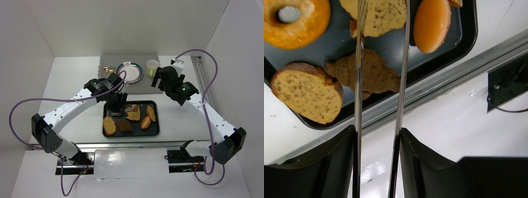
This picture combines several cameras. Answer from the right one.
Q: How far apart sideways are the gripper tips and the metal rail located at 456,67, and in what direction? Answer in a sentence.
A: To line the gripper up with the metal rail located at 456,67, it needs to move 15 cm right.
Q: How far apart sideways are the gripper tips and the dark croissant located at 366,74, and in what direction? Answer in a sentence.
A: To line the gripper up with the dark croissant located at 366,74, it needs to move 2 cm left.
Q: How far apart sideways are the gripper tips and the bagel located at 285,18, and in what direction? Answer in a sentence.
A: To line the gripper up with the bagel located at 285,18, it needs to move 13 cm left.
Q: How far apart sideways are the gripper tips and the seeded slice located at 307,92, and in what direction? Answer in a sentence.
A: To line the gripper up with the seeded slice located at 307,92, it needs to move 11 cm left.
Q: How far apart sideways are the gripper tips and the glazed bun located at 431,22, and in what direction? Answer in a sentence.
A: To line the gripper up with the glazed bun located at 431,22, it needs to move 7 cm right.
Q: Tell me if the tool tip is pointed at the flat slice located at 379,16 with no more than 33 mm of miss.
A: yes
